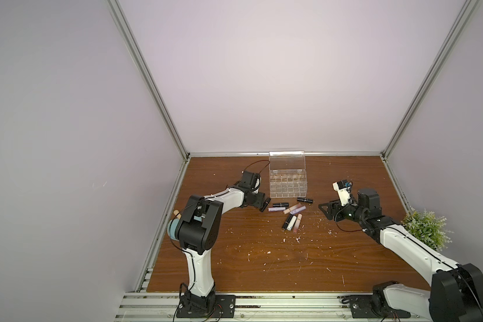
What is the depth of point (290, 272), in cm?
82.4
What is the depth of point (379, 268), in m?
0.84
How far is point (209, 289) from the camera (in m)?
0.66
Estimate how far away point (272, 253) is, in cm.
87.4
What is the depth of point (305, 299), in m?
0.77
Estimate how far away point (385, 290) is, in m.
0.64
